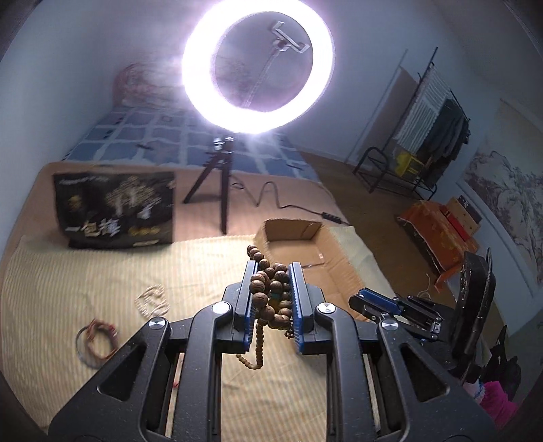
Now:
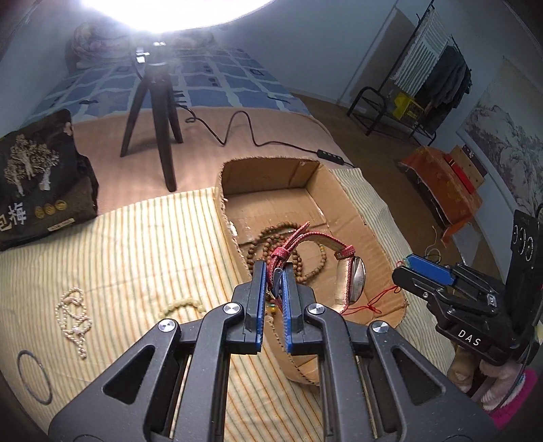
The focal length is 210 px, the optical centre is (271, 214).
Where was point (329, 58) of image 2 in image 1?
[339, 119]
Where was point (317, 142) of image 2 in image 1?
[322, 206]
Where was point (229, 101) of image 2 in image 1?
[258, 167]
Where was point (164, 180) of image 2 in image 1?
[219, 225]
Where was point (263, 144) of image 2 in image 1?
[284, 207]
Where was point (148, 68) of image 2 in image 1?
[221, 153]
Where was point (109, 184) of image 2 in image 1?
[179, 221]
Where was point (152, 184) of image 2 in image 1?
[210, 227]
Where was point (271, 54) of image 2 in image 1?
hidden
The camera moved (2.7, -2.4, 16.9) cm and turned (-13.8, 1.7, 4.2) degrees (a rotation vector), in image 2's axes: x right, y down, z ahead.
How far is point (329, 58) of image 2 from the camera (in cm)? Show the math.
In image 1: (339, 119)
Lens distortion: too large to triangulate
Depth ≈ 138.7 cm
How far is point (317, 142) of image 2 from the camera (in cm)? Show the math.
In image 1: (322, 206)
Lens distortion: small
Corrected for the turn = (322, 206) rotated by (13.8, -1.7, -4.2) degrees = (315, 150)
Disparity in y = 150 - 142 = 8 px, too small to triangulate
Depth ≈ 48.3 cm
